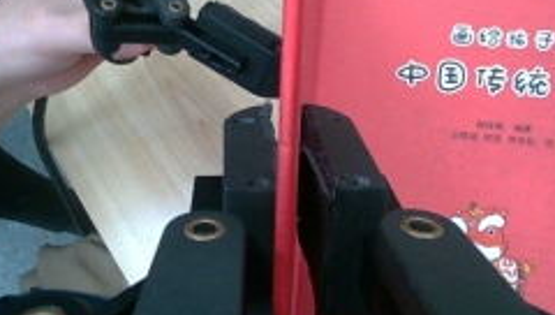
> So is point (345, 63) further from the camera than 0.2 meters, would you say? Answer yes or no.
no
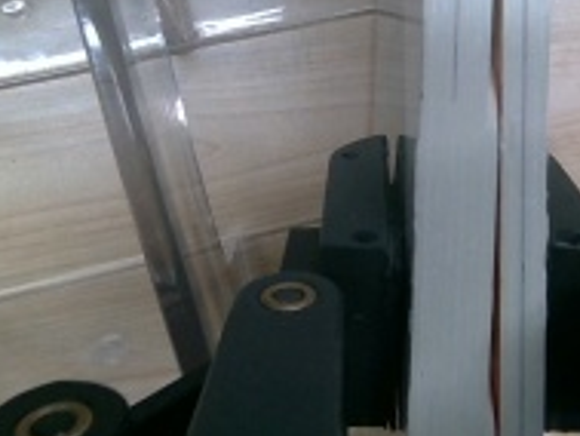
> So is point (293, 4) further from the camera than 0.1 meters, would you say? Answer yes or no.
yes
